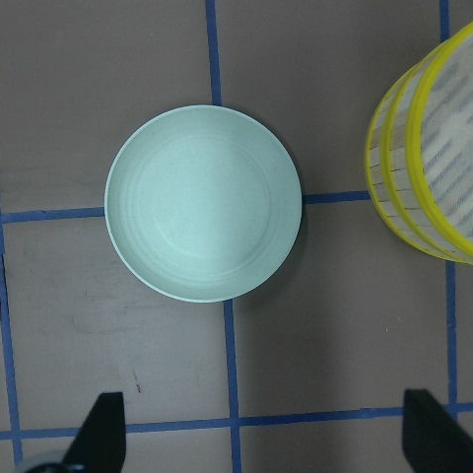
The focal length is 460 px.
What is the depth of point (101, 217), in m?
0.486
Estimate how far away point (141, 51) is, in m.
0.476
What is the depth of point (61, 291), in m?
0.491
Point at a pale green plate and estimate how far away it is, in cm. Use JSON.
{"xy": [204, 194], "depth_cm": 48.2}
